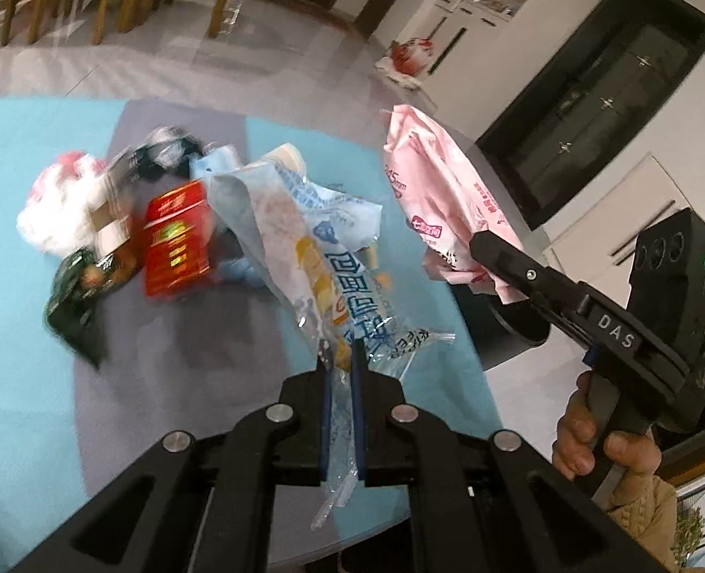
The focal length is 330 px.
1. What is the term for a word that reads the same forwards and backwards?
A palindrome
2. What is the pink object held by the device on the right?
A pink plastic packet
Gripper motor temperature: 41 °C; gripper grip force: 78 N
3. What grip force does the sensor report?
78 N
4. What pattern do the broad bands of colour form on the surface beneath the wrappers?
Stripes
5. Estimate the distance between the camera and the red carton @ (174, 243). [mm]
218 mm
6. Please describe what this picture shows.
A gripper holds a clear and blue plastic wrapper over a table scattered with assorted packaging, while a hand-held gripper on the right holds a pink packet.
